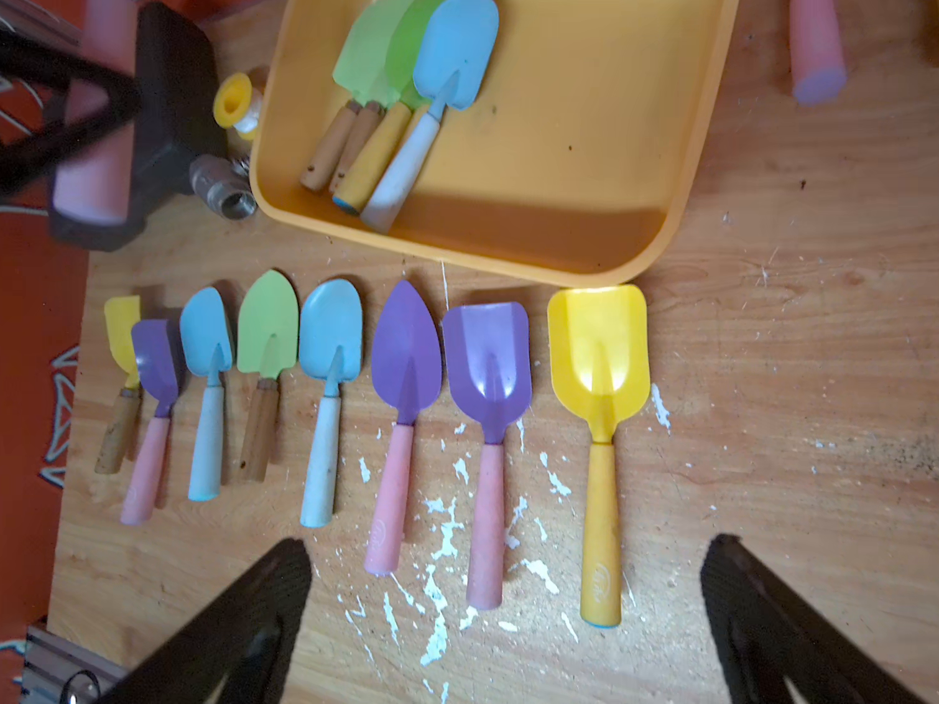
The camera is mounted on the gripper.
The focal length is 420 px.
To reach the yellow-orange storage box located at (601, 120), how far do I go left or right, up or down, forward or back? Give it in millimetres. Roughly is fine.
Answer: 70 to the right, 74 up, 292 forward
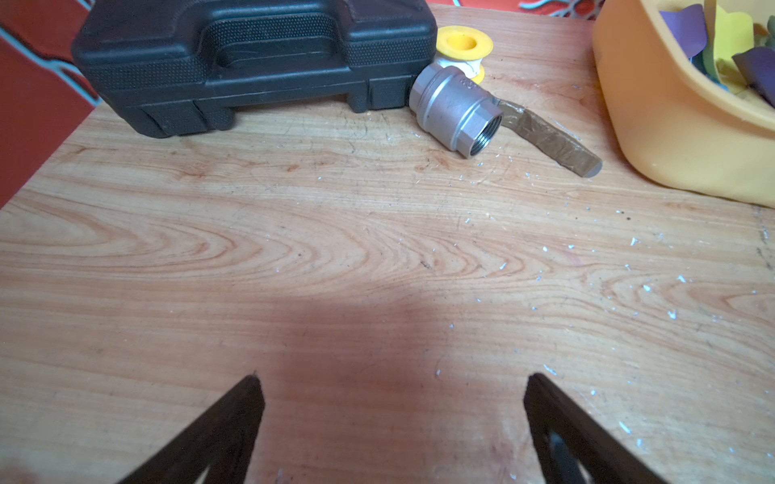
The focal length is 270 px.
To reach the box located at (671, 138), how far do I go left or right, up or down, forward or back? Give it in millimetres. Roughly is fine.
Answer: 183 to the right, 60 up, 122 forward
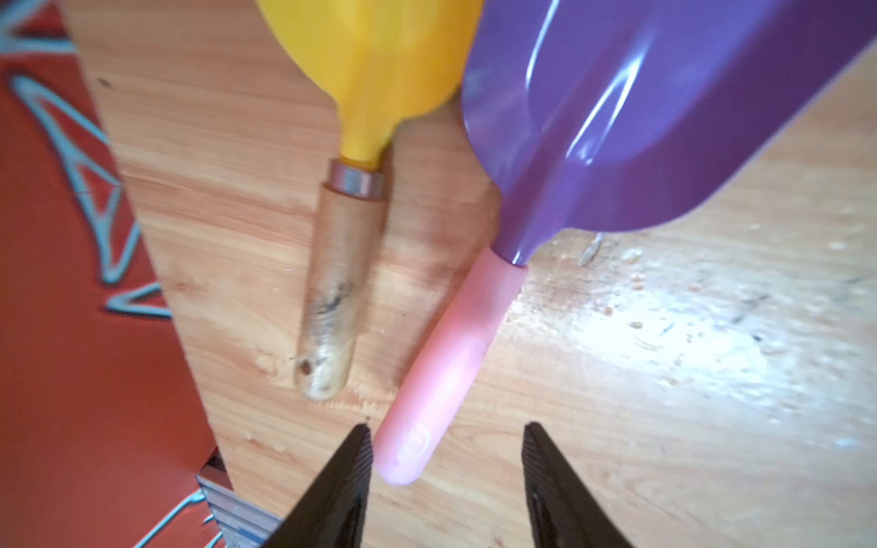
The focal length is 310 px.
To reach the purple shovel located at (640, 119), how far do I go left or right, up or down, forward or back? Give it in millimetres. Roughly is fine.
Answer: 54 to the right, 83 up, 29 forward
